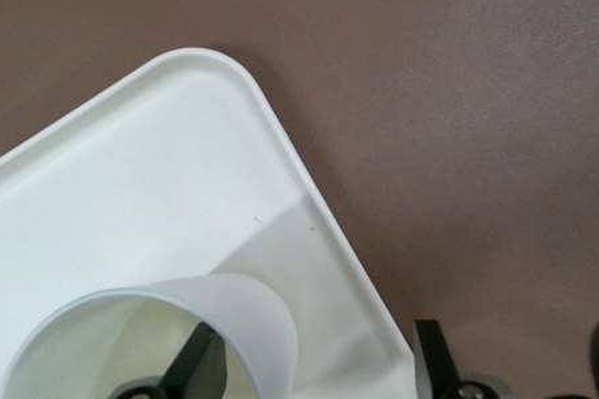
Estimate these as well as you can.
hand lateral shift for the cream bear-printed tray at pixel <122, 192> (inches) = left by 3
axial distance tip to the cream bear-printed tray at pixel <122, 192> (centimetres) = 7
